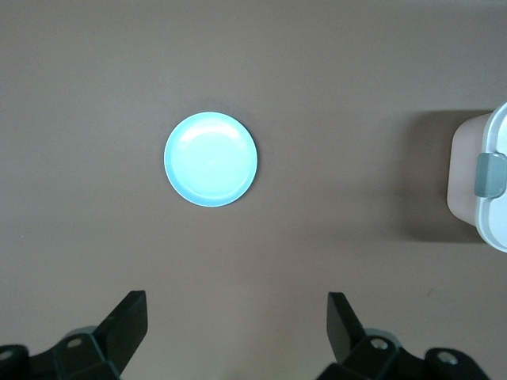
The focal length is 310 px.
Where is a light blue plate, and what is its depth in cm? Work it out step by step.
Pixel: (210, 153)
Opposite edges: (210, 112), (210, 206)
Apparent span = 206 - 112 = 94 px
Physical span ≈ 18.4 cm
Distance from the camera = focal length × physical span / apparent span = 310 × 18.4 / 94 = 60.7 cm
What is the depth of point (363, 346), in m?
0.105
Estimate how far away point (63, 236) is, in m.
0.665
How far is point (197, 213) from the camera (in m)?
0.638
